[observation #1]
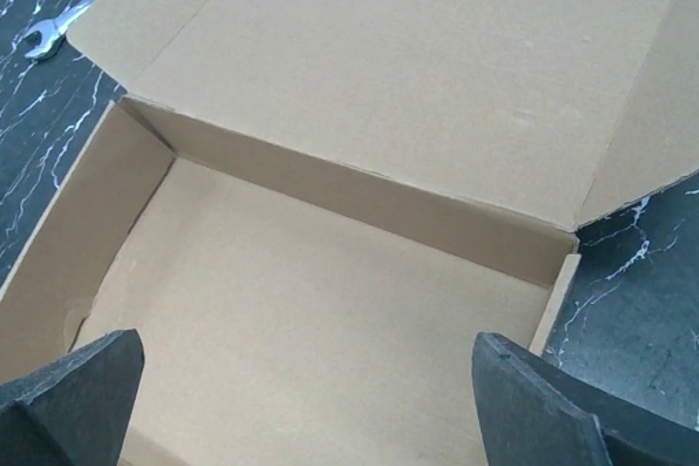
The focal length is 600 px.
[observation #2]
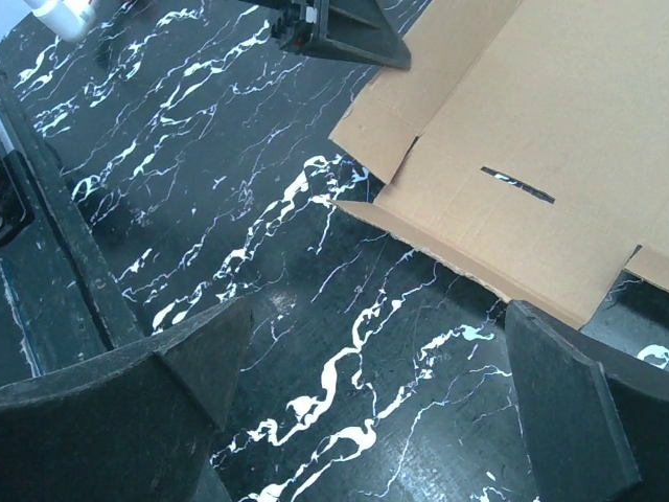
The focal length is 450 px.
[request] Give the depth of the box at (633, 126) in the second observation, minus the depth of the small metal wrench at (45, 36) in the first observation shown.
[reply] -0.136 m
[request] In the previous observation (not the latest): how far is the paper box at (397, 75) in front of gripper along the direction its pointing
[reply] about 0.190 m
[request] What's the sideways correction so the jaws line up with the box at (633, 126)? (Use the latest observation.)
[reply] right by 0.177 m
